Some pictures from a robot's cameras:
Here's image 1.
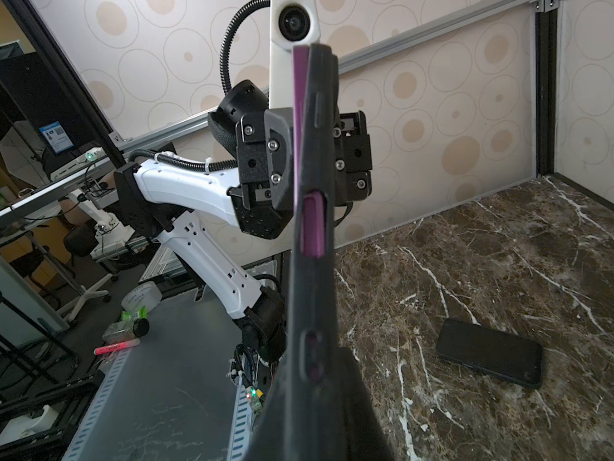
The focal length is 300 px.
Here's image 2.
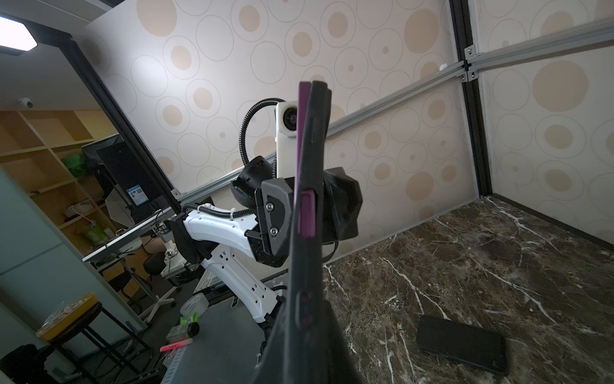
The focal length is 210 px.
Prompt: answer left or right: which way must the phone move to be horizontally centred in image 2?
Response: left

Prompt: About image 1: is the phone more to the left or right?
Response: right

